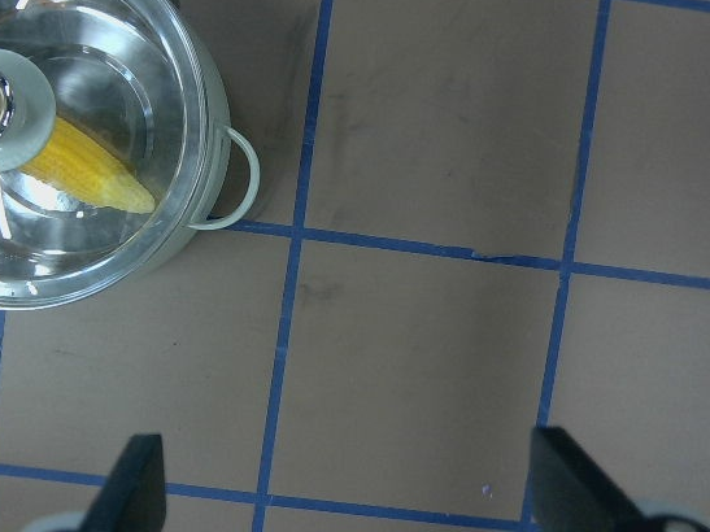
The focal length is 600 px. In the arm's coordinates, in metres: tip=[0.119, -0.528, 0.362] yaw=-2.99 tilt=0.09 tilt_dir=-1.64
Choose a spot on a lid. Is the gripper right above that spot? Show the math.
Lid: at (44, 123)
Spot straight below the gripper: (305, 285)
Error right in the picture ~ -0.150 m
Error up in the picture ~ 0.115 m
Picture right, in the arm's axes = (cos(yaw), sin(yaw)) = (cos(-2.99), sin(-2.99)) = (-0.989, -0.151)
Picture up, in the arm's axes = (-sin(yaw), cos(yaw)) = (0.151, -0.989)
Move = error right * picture right + error up * picture up = -0.150 * (-0.989, -0.151) + 0.115 * (0.151, -0.989) = (0.166, -0.091) m
Goal = tip + move = (0.119, -0.528) + (0.166, -0.091) = (0.285, -0.619) m
Length of the move = sqrt(0.166**2 + (-0.091)**2) = 0.189 m
Lined up (within 0.02 m)? 0.189 >= 0.02, so no
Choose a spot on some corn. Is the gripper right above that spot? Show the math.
Corn: at (74, 162)
Spot straight below the gripper: (305, 285)
Error right in the picture ~ -0.161 m
Error up in the picture ~ 0.099 m
Picture right, in the arm's axes = (cos(yaw), sin(yaw)) = (cos(-2.99), sin(-2.99)) = (-0.989, -0.151)
Picture up, in the arm's axes = (-sin(yaw), cos(yaw)) = (0.151, -0.989)
Move = error right * picture right + error up * picture up = -0.161 * (-0.989, -0.151) + 0.099 * (0.151, -0.989) = (0.174, -0.074) m
Goal = tip + move = (0.119, -0.528) + (0.174, -0.074) = (0.293, -0.602) m
Length of the move = sqrt(0.174**2 + (-0.074)**2) = 0.189 m
Lined up (within 0.02 m)? 0.189 >= 0.02, so no
